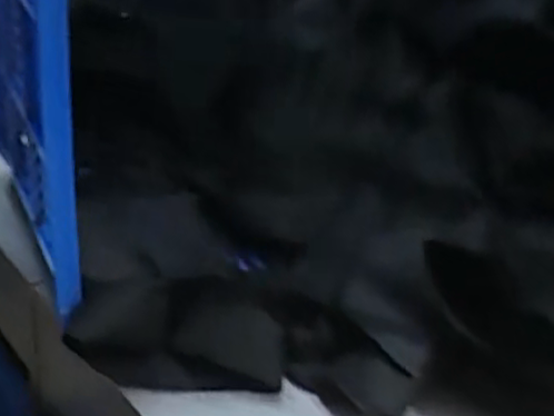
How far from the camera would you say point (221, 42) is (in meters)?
0.68

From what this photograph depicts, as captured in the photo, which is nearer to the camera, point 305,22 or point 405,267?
point 405,267

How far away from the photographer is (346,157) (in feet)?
2.20

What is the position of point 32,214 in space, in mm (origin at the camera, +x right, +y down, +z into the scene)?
(-211, 6, 653)

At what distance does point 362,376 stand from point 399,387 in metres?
0.03

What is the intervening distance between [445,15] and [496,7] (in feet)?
0.15

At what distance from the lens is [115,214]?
2.215ft

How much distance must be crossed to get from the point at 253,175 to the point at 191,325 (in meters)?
0.17

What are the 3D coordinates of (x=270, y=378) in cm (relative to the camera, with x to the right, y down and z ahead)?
(-0.6, 12.7, 59.2)

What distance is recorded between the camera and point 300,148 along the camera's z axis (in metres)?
0.69

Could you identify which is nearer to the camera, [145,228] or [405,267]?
[405,267]

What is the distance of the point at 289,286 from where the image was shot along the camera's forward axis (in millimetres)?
622

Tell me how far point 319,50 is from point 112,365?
0.31 m

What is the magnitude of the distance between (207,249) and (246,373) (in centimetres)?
13.0

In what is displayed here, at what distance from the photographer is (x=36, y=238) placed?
0.65 m

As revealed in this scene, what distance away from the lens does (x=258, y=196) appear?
0.69 metres

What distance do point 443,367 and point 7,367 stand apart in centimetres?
43.0

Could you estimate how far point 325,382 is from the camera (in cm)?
58.8

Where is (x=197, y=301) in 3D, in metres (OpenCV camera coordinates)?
(-0.060, 0.071, 0.586)

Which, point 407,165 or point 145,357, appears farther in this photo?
point 407,165

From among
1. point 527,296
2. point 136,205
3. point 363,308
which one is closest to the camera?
point 527,296

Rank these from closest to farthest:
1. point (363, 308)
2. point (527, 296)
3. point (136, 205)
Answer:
point (527, 296), point (363, 308), point (136, 205)

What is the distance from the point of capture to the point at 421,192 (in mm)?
639
